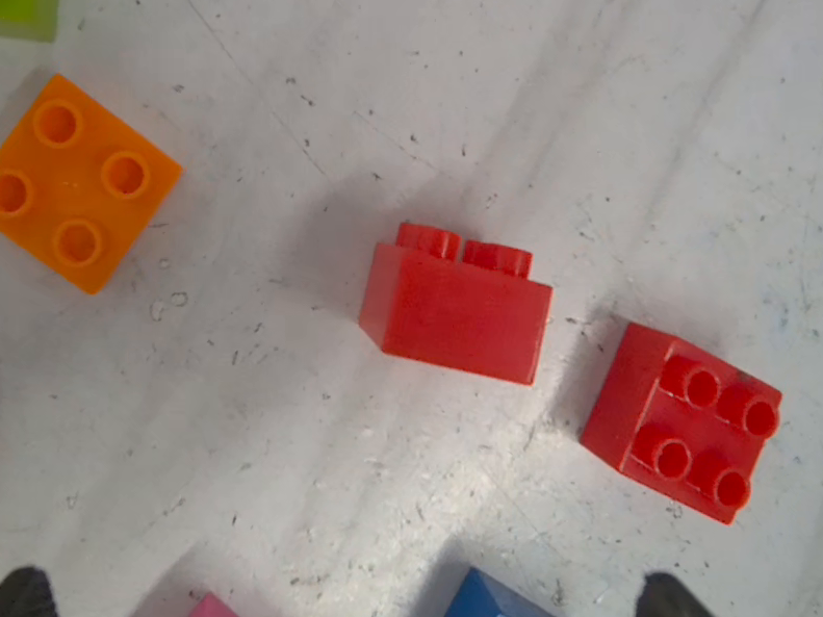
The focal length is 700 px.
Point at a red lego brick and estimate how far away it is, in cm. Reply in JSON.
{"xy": [683, 421], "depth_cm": 15.6}
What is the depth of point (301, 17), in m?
0.155
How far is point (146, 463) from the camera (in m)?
0.153
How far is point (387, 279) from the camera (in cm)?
14.0
